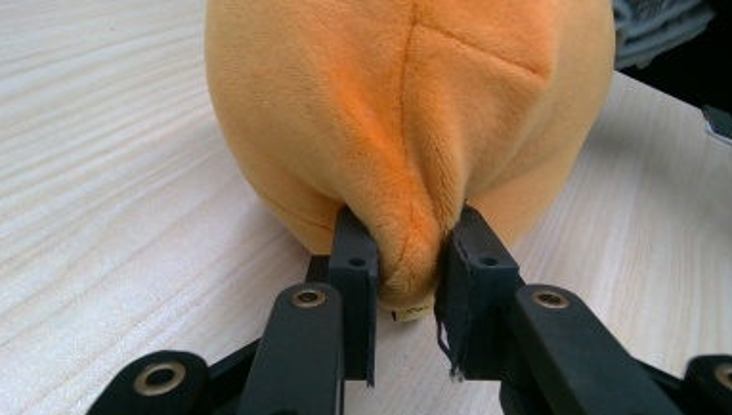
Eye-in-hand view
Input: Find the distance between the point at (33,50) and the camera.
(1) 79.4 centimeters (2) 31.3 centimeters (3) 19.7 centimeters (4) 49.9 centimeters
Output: 3
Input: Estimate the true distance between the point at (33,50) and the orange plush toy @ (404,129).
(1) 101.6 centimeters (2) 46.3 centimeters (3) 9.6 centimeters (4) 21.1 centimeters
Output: 4
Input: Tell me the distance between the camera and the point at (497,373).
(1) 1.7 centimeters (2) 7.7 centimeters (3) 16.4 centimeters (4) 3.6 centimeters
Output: 2
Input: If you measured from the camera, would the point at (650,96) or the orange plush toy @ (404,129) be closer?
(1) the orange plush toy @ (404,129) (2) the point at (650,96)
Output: 1
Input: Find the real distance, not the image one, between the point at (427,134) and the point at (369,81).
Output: 1.4 centimeters
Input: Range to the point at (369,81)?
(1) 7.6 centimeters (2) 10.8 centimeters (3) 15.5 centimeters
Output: 1
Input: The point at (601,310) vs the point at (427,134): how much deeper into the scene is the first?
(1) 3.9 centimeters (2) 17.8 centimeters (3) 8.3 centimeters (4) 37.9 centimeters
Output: 3
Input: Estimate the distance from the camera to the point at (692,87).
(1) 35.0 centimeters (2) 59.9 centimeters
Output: 1
